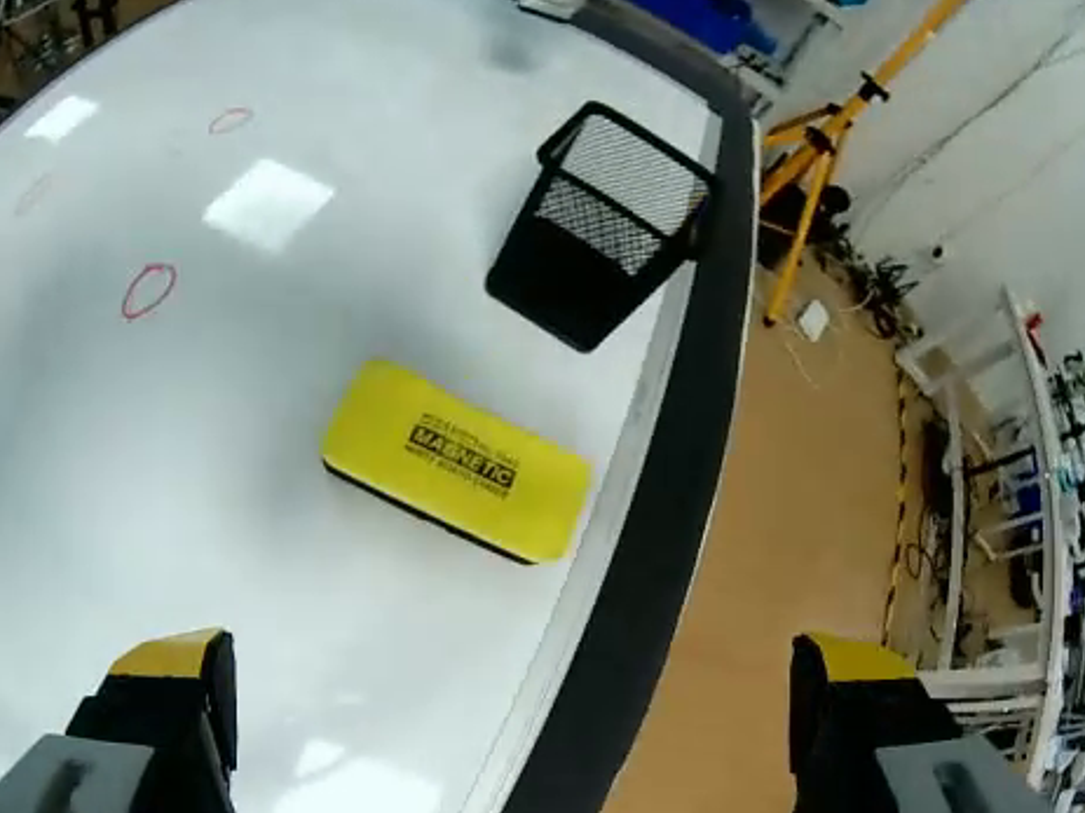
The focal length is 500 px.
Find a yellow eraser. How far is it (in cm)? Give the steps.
Location: (472, 474)
Opposite edges: (338, 406), (575, 524)
Span in the image = √((575 - 338)² + (524 - 406)²) = 265 px
True span ≈ 11.0 cm
Depth = focal length × true span / span in the image = 500 × 11.0 / 265 = 20.8 cm
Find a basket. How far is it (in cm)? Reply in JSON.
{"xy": [608, 223], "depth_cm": 18.7}
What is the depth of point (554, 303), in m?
0.252
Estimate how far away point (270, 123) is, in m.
0.260
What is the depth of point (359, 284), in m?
0.240
